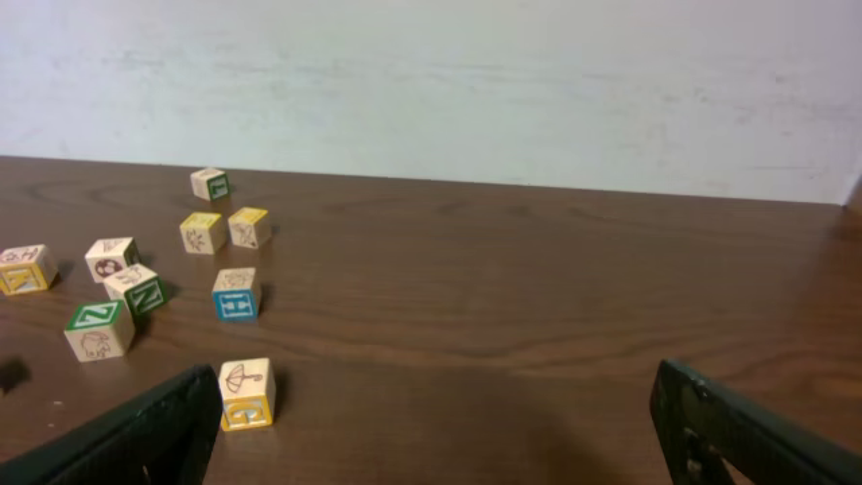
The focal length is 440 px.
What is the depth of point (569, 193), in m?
0.606
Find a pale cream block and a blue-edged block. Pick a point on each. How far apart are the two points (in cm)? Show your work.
Pale cream block: pixel (247, 394), depth ≈ 25.9 cm
Blue-edged block: pixel (235, 294), depth ≈ 34.4 cm
Difference across the image ≈ 6.6 cm
Depth difference = 34.4 − 25.9 = 8.5 cm
Total distance = √(difference across the image² + depth difference²) = √(6.6² + 8.5²) = 10.8 cm
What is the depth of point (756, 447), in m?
0.066
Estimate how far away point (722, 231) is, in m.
0.530
